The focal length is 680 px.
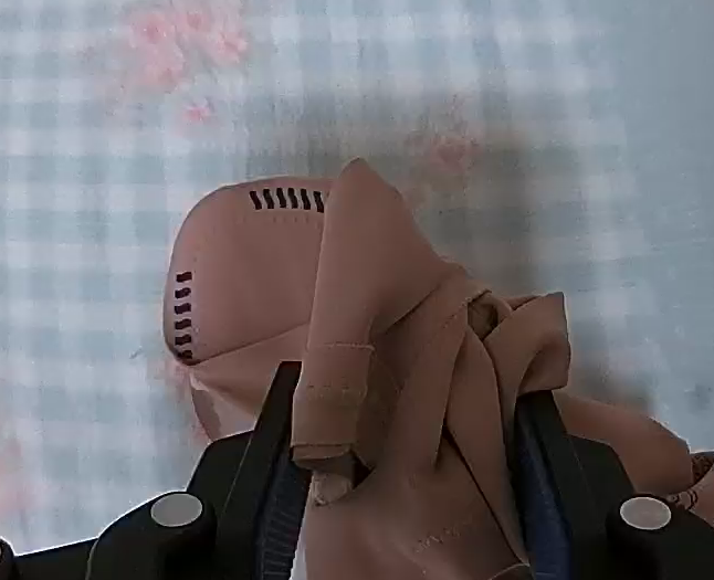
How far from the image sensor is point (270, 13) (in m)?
0.192

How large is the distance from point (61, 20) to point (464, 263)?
14.9 centimetres

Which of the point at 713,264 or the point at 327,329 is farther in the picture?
the point at 713,264

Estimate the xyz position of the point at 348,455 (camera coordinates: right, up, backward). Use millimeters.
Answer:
(-1, -26, -103)

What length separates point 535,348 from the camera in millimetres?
116

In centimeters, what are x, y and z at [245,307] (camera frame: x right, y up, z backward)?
(-2.3, -0.4, -14.2)

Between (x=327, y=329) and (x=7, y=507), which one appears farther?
(x=7, y=507)

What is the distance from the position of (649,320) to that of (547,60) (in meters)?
0.082

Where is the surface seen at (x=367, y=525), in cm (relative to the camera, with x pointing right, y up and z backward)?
(0.1, -3.9, -10.7)

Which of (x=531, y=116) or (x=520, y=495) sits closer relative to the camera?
(x=520, y=495)

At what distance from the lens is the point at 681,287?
181mm

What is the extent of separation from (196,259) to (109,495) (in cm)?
8.1

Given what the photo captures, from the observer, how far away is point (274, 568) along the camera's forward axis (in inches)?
3.33

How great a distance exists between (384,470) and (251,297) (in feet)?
0.170

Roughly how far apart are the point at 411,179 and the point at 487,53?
0.046 meters

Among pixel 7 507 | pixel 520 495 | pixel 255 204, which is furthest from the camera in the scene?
pixel 7 507

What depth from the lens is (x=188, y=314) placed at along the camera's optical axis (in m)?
0.146

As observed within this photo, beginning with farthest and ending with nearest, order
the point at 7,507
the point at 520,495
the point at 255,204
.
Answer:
the point at 7,507 → the point at 255,204 → the point at 520,495

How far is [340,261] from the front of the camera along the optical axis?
4.67 inches

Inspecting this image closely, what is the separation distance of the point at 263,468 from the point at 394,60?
136 mm

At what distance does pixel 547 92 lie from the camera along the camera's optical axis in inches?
7.39

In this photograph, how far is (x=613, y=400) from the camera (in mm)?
179

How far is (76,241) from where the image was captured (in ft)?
0.611
